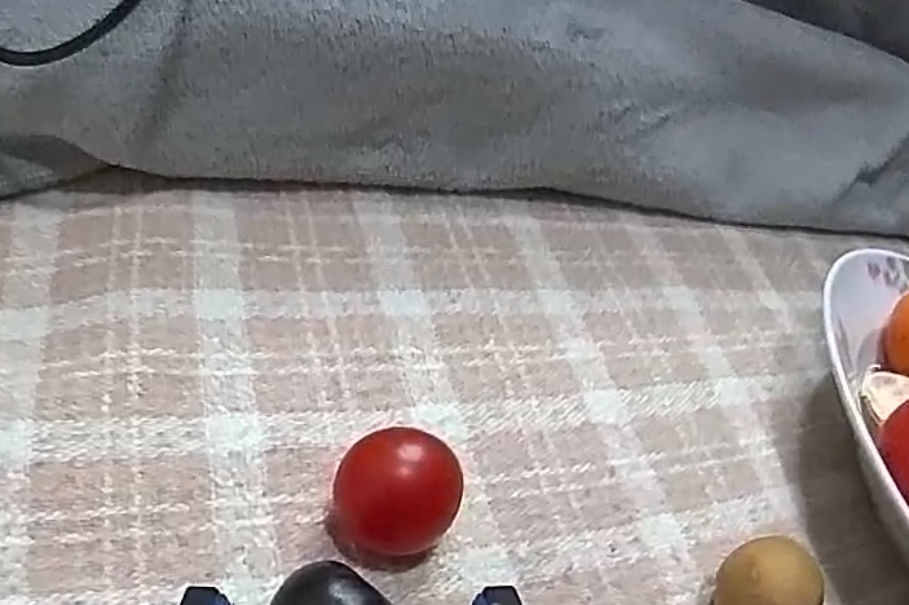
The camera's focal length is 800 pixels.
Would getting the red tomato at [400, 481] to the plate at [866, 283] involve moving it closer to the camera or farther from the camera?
Farther
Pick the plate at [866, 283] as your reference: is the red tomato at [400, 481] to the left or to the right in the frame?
Left
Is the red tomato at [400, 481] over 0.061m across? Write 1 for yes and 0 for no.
0
